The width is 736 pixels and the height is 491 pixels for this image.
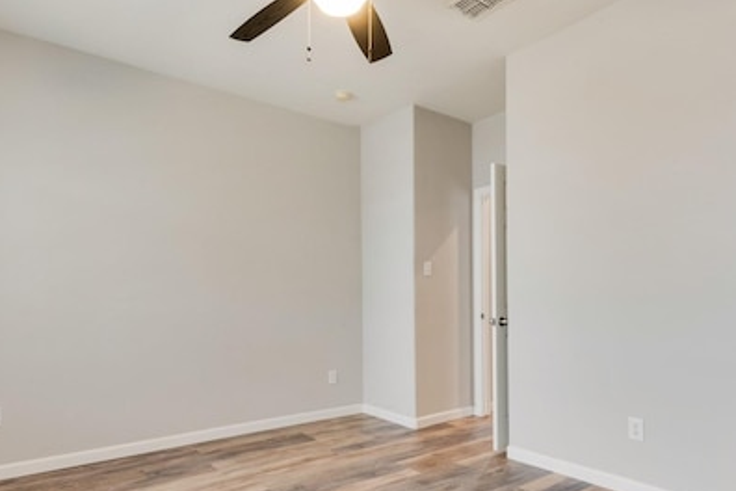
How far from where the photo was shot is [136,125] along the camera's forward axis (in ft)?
12.0

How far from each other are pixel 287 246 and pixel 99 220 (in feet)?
4.70

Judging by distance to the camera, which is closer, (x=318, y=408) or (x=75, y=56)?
(x=75, y=56)

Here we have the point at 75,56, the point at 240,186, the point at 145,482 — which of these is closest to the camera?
the point at 145,482

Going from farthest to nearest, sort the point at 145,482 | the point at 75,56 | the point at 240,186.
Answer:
the point at 240,186 → the point at 75,56 → the point at 145,482

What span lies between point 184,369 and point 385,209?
7.07 feet

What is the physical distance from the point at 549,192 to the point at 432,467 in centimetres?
189

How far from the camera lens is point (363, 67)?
12.0 ft

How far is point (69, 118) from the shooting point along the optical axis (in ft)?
11.2

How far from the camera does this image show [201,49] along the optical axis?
11.3ft

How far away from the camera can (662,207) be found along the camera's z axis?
8.60ft

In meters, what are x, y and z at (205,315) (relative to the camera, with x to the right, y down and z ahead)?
(-1.25, 0.55, 3.83)

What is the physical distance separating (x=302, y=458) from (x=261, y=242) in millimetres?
1768

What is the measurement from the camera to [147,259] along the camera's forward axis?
361 centimetres

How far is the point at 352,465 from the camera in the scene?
3.13 m

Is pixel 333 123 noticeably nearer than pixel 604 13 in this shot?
No

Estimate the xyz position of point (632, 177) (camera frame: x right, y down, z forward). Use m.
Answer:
(1.43, -0.35, 2.76)

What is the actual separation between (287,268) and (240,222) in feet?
1.79

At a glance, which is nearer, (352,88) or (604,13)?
(604,13)

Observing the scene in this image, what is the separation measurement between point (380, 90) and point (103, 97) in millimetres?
1951

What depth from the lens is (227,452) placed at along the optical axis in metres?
3.42

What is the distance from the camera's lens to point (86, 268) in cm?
335

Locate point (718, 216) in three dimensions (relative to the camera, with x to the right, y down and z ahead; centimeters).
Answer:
(168, -13, 241)
